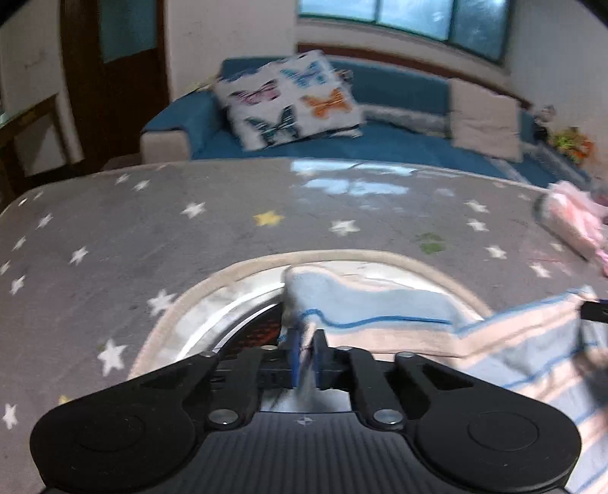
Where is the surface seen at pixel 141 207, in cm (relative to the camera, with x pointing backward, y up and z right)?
(-28.4, 6.9, -19.0)

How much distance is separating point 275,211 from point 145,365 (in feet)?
0.63

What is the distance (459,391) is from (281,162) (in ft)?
1.16

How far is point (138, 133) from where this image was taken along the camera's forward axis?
1660 millimetres

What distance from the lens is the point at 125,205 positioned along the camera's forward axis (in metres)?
0.29

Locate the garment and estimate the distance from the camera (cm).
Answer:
(372, 304), 17.8 cm

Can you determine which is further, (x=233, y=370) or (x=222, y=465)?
(x=233, y=370)

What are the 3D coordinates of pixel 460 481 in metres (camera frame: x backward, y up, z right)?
(-0.036, -0.040, 0.029)

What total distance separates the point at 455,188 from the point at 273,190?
0.25 m

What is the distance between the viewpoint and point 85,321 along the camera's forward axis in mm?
178

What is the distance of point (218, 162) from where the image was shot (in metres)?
0.36

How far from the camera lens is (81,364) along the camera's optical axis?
153 mm

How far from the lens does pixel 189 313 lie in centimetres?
19.7

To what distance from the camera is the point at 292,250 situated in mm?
246

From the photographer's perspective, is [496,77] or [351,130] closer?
[351,130]

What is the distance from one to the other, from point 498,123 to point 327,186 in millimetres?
1796

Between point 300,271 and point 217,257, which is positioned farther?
point 217,257

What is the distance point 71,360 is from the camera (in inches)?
6.01
